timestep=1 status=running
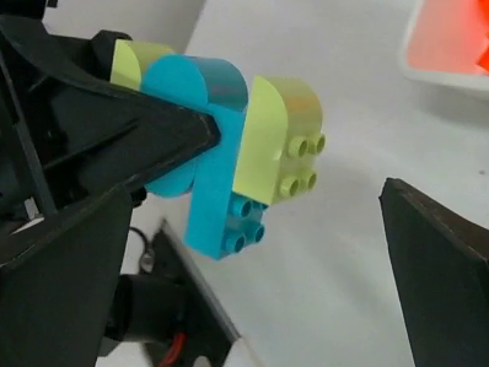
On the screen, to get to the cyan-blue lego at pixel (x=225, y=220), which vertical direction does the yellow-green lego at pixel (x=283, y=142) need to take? Down
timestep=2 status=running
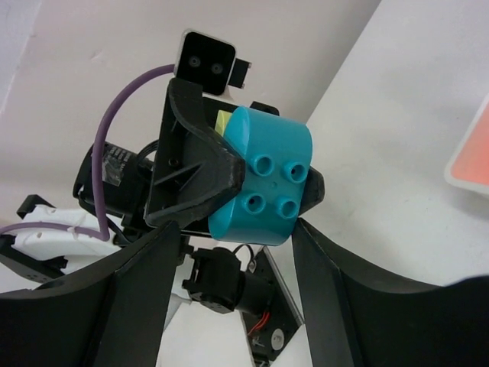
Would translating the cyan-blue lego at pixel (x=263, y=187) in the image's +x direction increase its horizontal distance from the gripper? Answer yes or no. Yes
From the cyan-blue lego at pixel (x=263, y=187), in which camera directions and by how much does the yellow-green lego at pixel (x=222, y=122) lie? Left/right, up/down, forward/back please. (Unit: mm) Left 20 mm, then up 34 mm, then forward 30 mm
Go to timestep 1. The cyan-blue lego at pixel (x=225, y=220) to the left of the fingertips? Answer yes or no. Yes
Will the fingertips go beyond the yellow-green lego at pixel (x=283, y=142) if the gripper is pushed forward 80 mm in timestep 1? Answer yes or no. Yes
